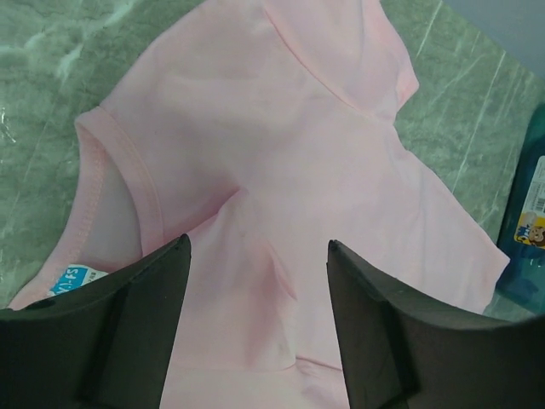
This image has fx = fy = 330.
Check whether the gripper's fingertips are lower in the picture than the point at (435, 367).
No

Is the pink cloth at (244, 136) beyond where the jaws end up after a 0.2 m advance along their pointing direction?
No

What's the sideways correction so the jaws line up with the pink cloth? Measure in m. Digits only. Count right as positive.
-0.014

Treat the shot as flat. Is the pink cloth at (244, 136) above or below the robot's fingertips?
Above

